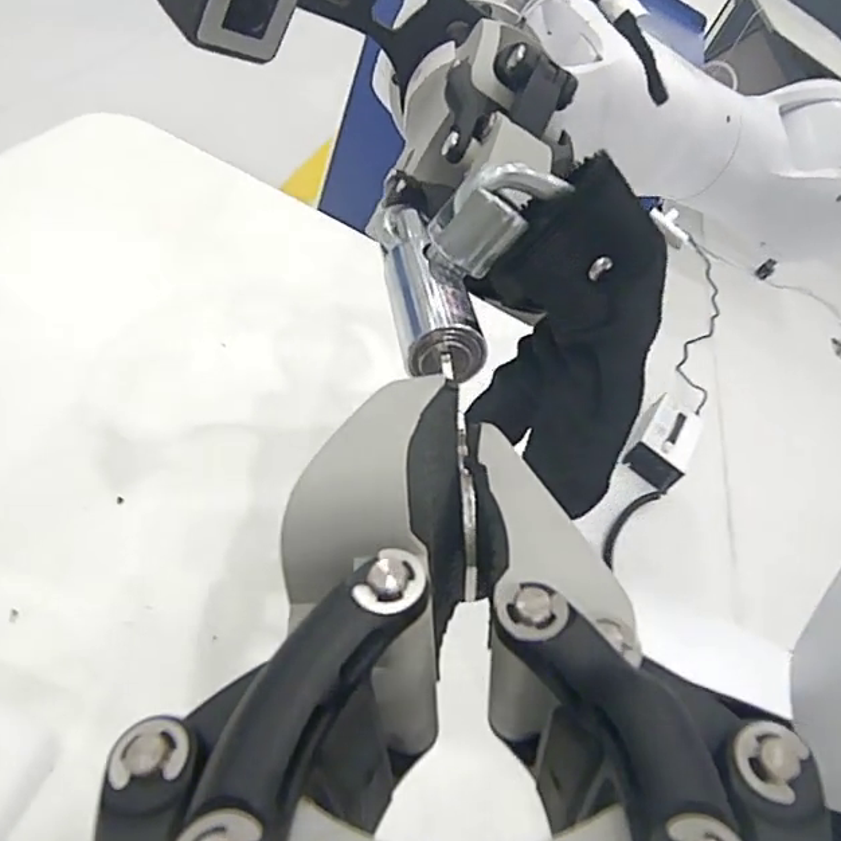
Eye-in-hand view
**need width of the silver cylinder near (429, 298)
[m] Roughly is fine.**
Looks like 0.02 meters.

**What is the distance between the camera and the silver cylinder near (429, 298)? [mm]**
It's roughly 152 millimeters from the lens.

